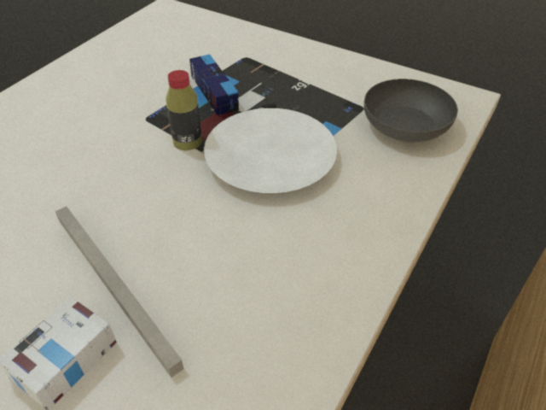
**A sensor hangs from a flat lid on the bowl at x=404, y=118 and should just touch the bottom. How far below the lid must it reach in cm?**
3.6

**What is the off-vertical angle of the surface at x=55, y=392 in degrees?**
0

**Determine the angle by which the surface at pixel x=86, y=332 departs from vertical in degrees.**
90

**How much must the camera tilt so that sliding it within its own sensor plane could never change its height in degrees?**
45

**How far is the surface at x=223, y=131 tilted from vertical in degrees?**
69

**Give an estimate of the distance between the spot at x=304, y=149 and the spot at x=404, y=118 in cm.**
18.6

